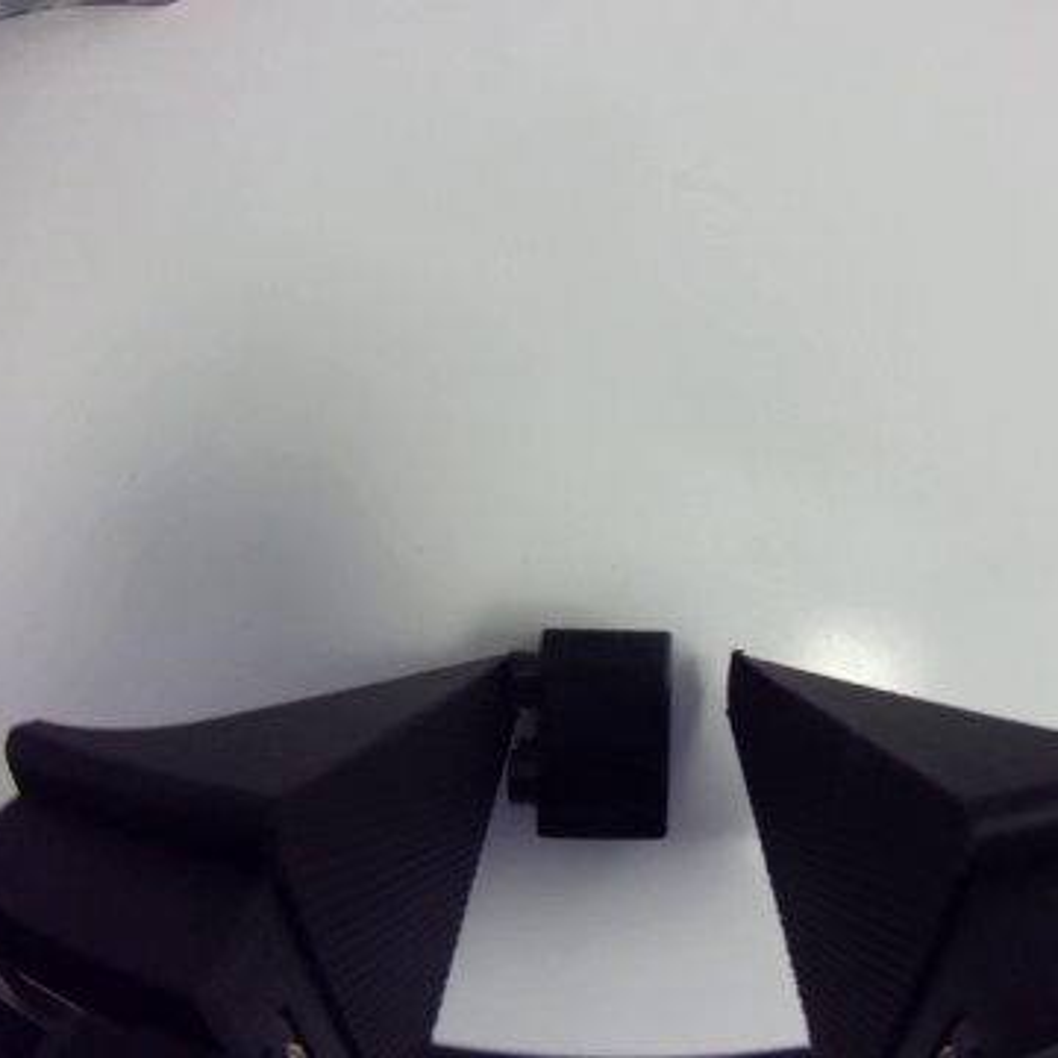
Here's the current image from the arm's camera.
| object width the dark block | 22 mm |
